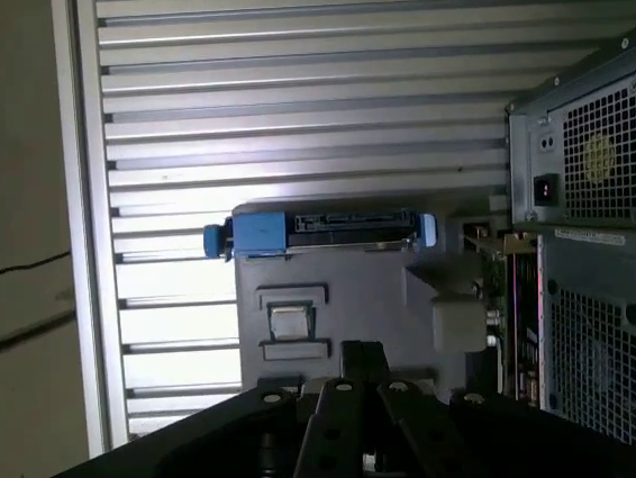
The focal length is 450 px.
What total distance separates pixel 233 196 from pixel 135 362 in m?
0.167

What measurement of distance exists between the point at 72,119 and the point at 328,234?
274 millimetres

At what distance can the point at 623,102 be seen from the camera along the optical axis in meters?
0.244

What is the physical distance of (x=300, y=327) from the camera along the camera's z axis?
14.48 inches

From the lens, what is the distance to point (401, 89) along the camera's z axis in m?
0.369

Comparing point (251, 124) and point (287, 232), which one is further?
point (251, 124)

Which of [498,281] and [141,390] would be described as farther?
[141,390]

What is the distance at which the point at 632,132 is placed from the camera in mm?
239

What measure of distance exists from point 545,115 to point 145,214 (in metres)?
0.331

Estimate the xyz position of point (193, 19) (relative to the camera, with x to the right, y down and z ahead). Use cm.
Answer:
(-10.3, -18.3, 36.8)

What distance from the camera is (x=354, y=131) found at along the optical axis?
1.221ft

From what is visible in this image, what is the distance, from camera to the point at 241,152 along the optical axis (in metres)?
0.375

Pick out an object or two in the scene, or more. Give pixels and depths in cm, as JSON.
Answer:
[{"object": "case", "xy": [599, 185], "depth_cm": 27.1}]

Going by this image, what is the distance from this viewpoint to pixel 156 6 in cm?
36.8

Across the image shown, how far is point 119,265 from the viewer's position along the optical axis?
1.253 feet

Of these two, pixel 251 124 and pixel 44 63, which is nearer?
pixel 251 124

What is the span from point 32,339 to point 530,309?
596 mm

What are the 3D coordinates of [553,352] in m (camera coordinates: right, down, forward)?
(0.167, 0.081, 0.309)
